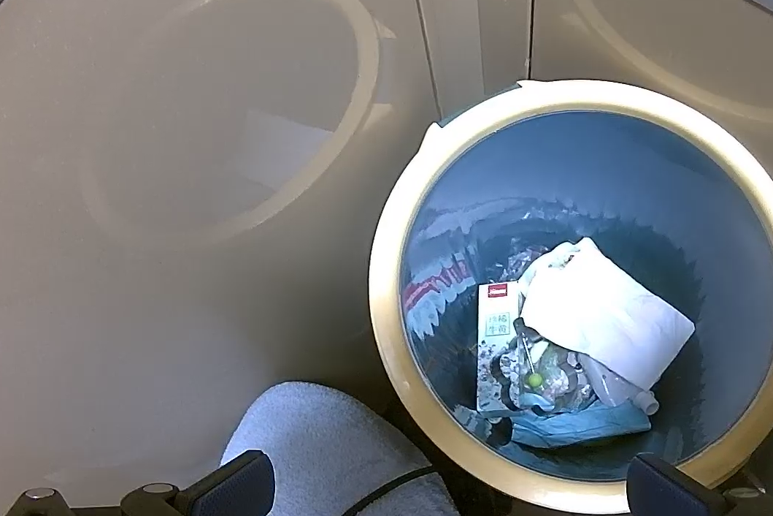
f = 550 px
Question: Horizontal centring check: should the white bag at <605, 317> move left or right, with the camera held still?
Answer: left

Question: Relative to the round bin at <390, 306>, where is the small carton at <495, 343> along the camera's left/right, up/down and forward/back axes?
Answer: 3.2 inches to the right / 1.2 inches down / 8.1 inches forward

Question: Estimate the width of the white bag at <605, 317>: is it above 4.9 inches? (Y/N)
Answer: N

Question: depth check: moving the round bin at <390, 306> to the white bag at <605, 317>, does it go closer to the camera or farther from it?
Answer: farther

